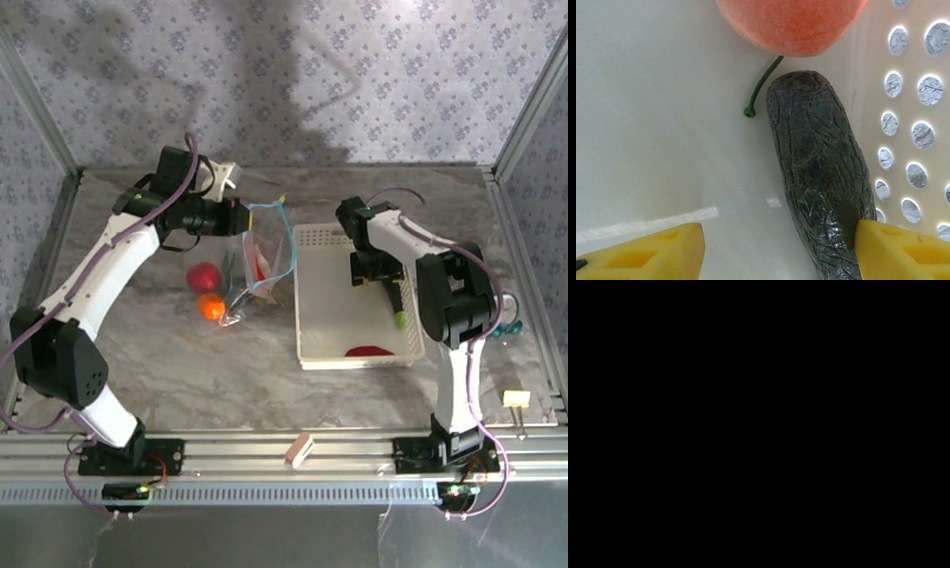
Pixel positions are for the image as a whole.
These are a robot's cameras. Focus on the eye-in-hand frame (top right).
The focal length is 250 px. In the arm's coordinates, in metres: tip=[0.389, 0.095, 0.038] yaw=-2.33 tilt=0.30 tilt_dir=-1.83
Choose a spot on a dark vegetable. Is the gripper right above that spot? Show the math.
Dark vegetable: pixel (820, 179)
Spot straight below the gripper: (767, 205)
Gap right in the image ≈ 0.012 m
Gap up in the image ≈ 0.025 m
Image right, in the arm's axes = (cos(yaw), sin(yaw)) = (cos(-2.33), sin(-2.33)) = (-0.688, -0.725)
Image up, in the arm's axes = (-sin(yaw), cos(yaw)) = (0.725, -0.688)
Move = gap right * image right + gap up * image up = 0.012 * (-0.688, -0.725) + 0.025 * (0.725, -0.688) = (0.010, -0.026) m
Goal = tip + move = (0.389, 0.095) + (0.010, -0.026) = (0.399, 0.069) m
Distance to move = sqrt(0.010^2 + (-0.026)^2) = 0.028 m
Lined up (within 0.02 m)? 0.028 >= 0.02, so no
